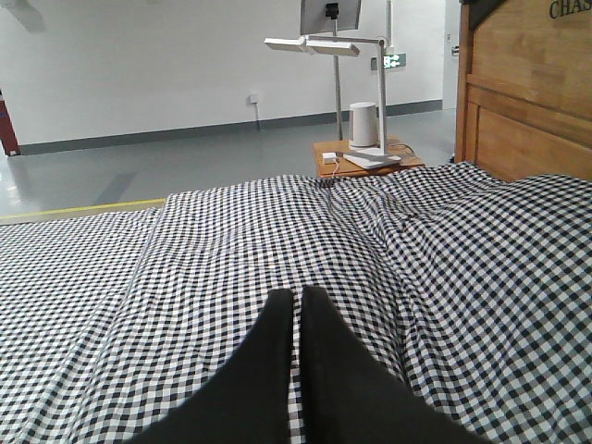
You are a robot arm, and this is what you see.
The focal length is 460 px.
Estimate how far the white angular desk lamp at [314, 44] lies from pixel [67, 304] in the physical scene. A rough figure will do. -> approximately 105 centimeters
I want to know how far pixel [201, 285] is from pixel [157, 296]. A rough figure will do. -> approximately 8 centimeters
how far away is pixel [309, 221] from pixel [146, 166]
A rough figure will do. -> approximately 299 centimeters
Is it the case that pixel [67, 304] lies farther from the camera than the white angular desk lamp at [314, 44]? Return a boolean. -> false
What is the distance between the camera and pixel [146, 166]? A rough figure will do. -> approximately 377 centimeters
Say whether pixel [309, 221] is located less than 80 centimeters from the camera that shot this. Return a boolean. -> false
